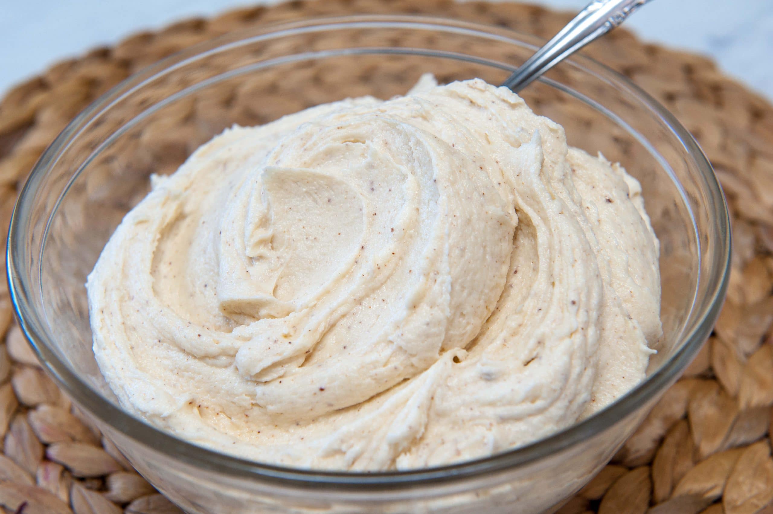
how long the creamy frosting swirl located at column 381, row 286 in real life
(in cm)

Roughly 15.1 cm at its longest.

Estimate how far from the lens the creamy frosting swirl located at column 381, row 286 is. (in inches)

Somewhere near 11.3 in.

